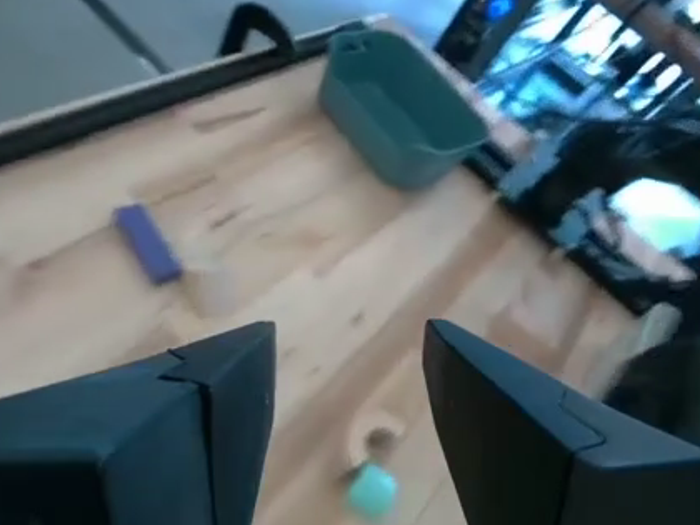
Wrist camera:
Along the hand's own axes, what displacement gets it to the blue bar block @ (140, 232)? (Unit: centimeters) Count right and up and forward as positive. -14.9, -8.8, 34.6
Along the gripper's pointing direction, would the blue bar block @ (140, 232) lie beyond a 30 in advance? No.
